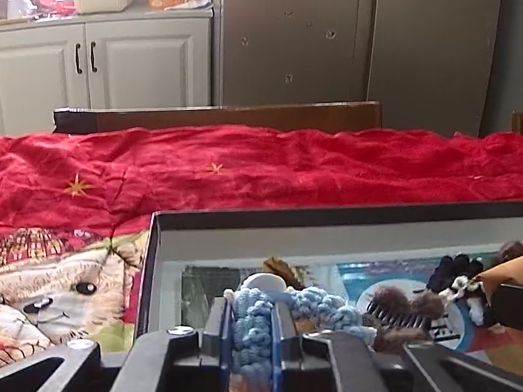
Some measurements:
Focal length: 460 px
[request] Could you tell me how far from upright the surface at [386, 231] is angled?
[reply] 31 degrees
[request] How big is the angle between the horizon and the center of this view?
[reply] 31 degrees
